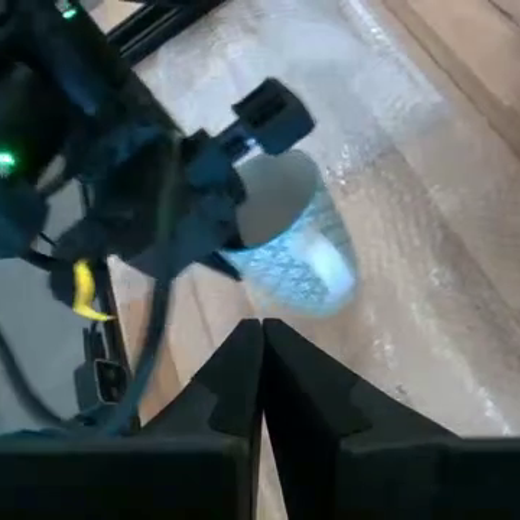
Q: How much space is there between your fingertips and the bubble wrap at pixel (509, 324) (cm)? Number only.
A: 29.0
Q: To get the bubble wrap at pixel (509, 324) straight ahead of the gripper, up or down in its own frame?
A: down
